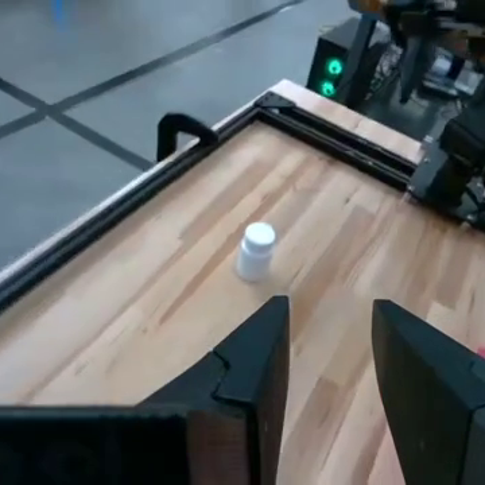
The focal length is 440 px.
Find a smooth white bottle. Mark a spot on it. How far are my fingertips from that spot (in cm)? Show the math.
Where the fingertips would meet: pixel (337, 322), depth ~ 11.0 cm
Smooth white bottle: pixel (259, 237), depth ~ 51.4 cm
Forward = object depth - fingertip depth = 51.4 - 11.0 = 40.4 cm
Right of the fingertips ~ -5.4 cm
Down from the fingertips ~ -2.8 cm
Straight-line distance = sqrt(forward**2 + right**2 + down**2) = sqrt(40.4**2 + (-5.4)**2 + (-2.8)**2) = 40.9 cm
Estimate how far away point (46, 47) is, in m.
2.367
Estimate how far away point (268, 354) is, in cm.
7.4
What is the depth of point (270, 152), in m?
0.755
